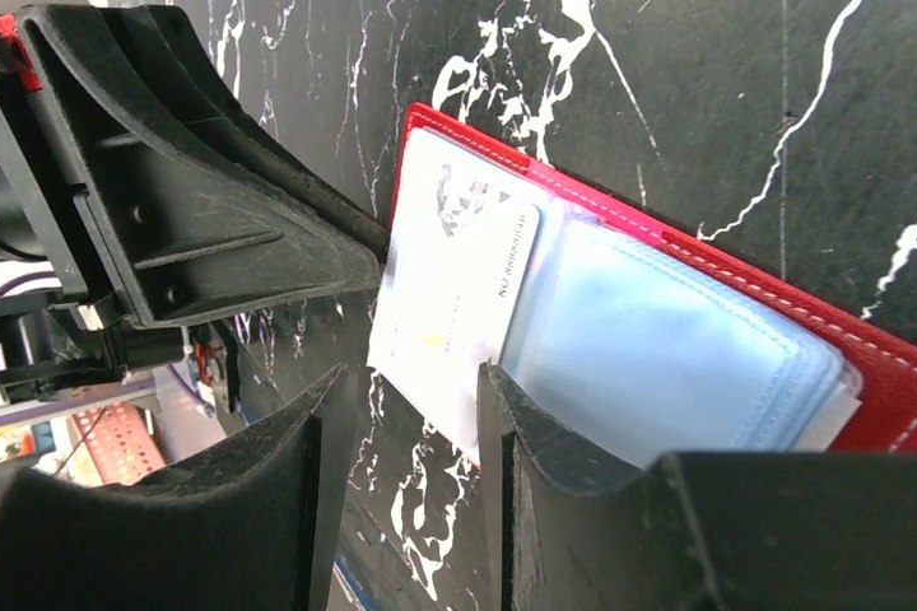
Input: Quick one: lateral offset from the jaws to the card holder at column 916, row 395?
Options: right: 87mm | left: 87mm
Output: right: 87mm
